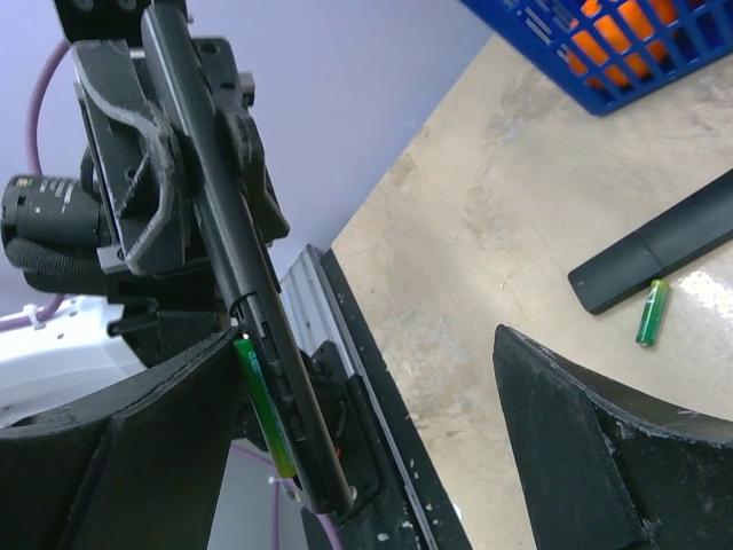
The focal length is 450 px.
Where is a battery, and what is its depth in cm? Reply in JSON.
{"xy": [657, 297], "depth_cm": 28.6}
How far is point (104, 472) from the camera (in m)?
0.070
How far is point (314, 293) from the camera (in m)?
0.631
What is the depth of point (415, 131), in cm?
61.8
